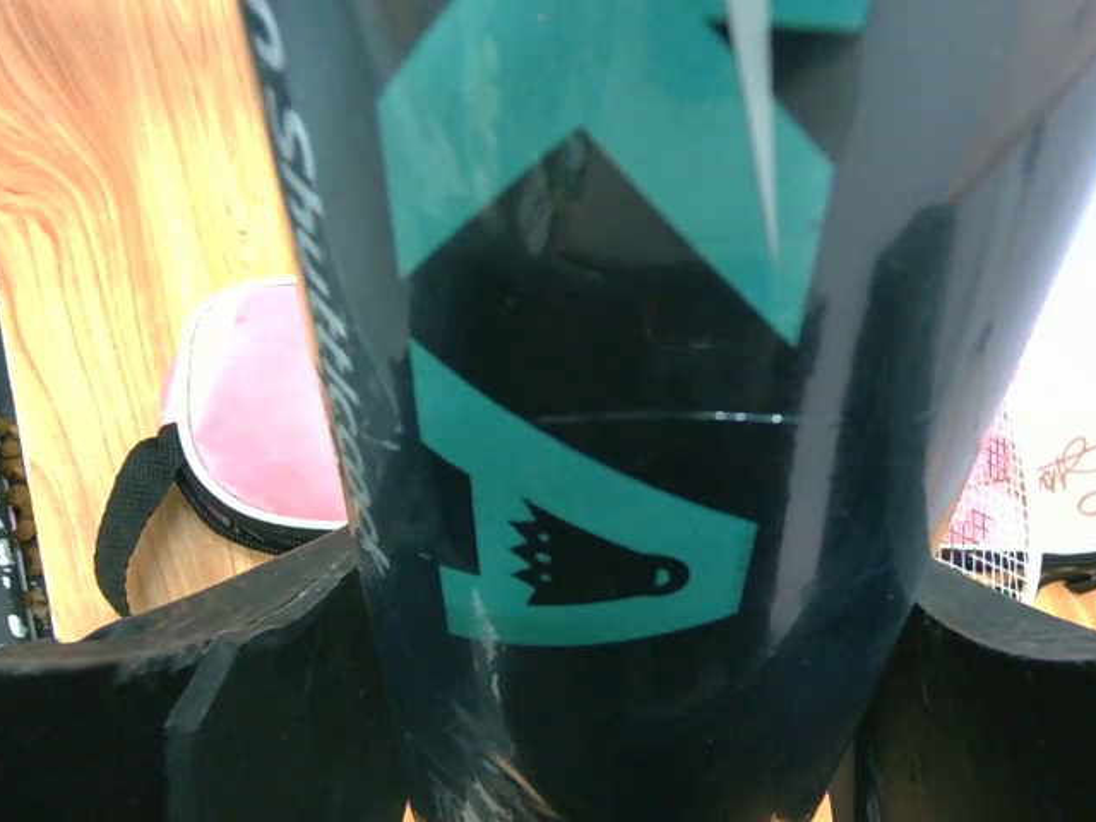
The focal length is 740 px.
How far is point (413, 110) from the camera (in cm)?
4.4
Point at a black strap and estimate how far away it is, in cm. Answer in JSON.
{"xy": [154, 463], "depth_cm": 24.0}
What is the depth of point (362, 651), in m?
0.09
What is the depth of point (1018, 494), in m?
0.46
